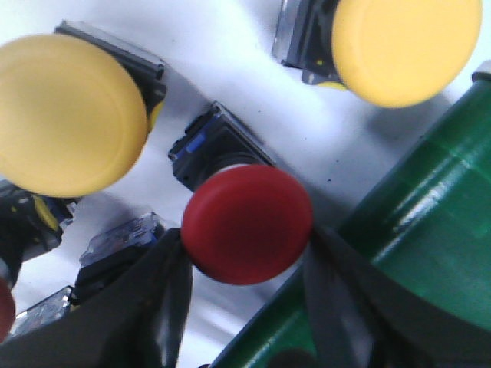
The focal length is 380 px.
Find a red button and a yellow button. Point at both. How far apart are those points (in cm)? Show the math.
Red button: at (248, 220), depth ≈ 10.6 cm
Yellow button: at (400, 50), depth ≈ 9.3 cm
Difference across the image ≈ 5.7 cm
Depth difference = 10.6 - 9.3 = 1.3 cm
Distance = sqrt(difference across the image^2 + depth difference^2) = sqrt(5.7^2 + 1.3^2) = 5.8 cm
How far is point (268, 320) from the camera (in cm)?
13.8
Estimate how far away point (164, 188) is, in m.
0.178
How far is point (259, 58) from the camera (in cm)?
16.3
